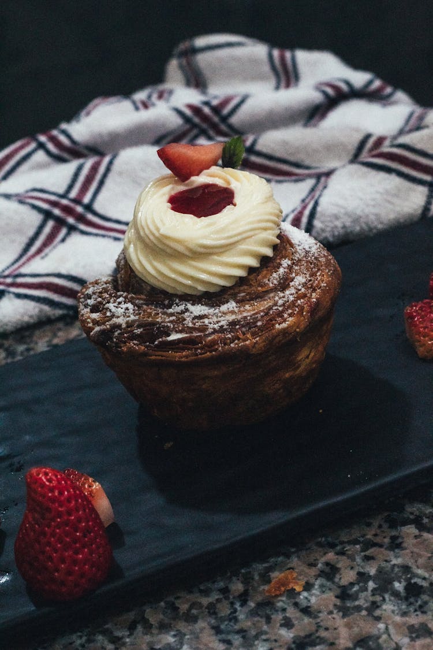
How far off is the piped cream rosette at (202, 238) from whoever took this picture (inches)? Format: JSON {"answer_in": 14}
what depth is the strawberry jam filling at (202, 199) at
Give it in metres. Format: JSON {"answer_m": 0.38}
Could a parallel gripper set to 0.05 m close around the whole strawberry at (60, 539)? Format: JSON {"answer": true}
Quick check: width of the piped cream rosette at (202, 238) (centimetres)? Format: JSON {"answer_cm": 5}
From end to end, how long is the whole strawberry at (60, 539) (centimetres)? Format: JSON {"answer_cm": 4}
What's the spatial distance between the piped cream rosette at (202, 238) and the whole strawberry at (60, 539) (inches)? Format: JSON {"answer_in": 4}
